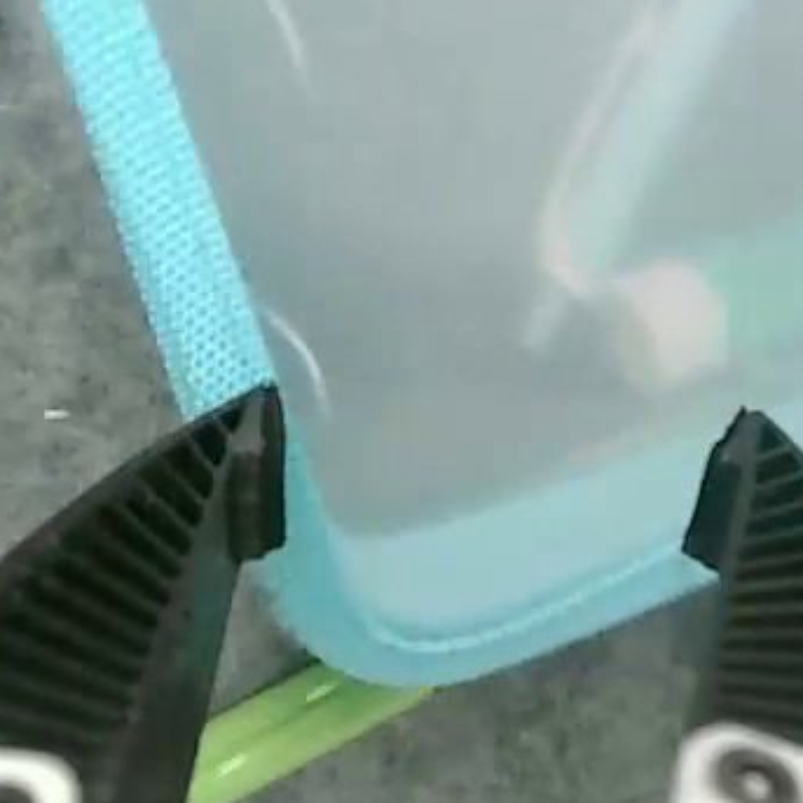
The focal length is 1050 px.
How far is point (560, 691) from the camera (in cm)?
17.1
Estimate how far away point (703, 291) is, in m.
0.171
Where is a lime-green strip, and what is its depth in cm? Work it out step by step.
Position in the image: (300, 724)
Endpoints: (276, 684), (317, 760)
Span in pixels = √((317 − 276)² + (760 − 684)²) = 86 px
True span ≈ 1.3 cm
Depth = focal length × true span / span in pixels = 1050 × 1.3 / 86 = 15.9 cm
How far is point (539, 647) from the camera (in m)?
0.154
